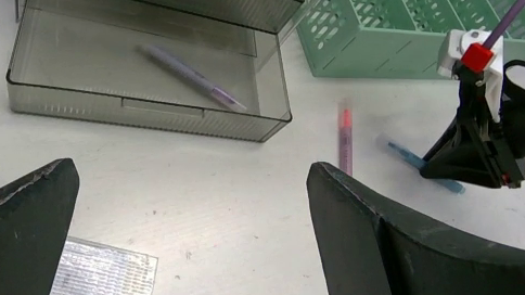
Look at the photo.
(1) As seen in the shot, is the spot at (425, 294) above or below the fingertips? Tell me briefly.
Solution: The spot at (425, 294) appears below the fingertips in the shot.
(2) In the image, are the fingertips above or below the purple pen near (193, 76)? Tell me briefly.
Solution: In the image, the fingertips are below the purple pen near (193, 76).
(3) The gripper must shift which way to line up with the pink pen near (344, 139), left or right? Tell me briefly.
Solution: Right.
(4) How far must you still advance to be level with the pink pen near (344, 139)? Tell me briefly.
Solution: Approx. 20 cm.
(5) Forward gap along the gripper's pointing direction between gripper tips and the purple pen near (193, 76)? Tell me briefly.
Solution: The purple pen near (193, 76) is 23 cm ahead.
